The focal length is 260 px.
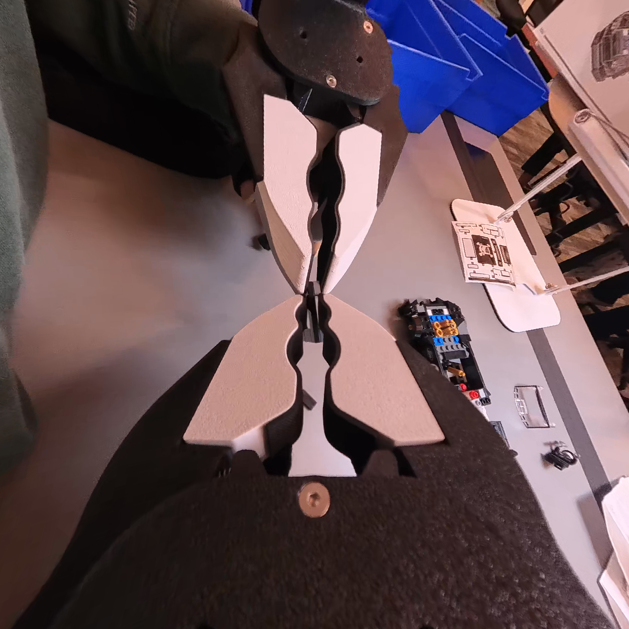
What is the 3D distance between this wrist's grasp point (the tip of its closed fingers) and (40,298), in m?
0.174

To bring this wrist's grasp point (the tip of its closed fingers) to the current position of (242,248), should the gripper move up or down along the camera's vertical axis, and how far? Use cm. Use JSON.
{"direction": "up", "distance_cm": 5.1}

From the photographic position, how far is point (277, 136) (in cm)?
12.4

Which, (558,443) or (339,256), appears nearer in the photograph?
(339,256)

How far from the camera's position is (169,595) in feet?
0.128

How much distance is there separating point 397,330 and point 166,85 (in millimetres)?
293

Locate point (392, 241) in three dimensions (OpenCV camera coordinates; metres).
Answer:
(0.097, -0.090, 0.329)

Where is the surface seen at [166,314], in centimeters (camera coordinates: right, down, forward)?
(-10.9, 0.0, 19.4)

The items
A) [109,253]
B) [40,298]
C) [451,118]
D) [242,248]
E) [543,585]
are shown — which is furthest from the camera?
[451,118]

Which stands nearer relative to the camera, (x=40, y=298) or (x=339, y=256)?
(x=339, y=256)

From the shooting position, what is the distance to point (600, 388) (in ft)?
1.352

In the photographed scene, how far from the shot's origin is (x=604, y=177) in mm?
281

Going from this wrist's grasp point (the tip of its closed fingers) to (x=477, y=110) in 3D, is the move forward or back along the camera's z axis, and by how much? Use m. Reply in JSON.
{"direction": "forward", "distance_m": 0.408}

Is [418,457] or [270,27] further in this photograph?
[270,27]

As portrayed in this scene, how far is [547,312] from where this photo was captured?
0.417m

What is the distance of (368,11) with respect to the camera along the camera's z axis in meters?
0.425

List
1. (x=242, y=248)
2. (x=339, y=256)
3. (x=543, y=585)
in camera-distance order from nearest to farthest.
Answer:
(x=543, y=585) < (x=339, y=256) < (x=242, y=248)

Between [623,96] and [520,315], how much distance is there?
24.8cm

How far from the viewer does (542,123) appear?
3.330 meters

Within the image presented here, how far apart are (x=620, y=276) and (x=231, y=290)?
2471 mm

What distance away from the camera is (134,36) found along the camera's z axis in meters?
0.180

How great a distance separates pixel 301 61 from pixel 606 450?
55.8 cm

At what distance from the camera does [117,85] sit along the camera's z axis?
0.214 m

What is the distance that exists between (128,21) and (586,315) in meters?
2.566

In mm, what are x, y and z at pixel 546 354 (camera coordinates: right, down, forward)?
(336, 58, 382)

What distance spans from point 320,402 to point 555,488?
0.299 meters

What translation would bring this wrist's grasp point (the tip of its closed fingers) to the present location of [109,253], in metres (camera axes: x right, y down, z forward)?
(-0.149, -0.036, 0.048)
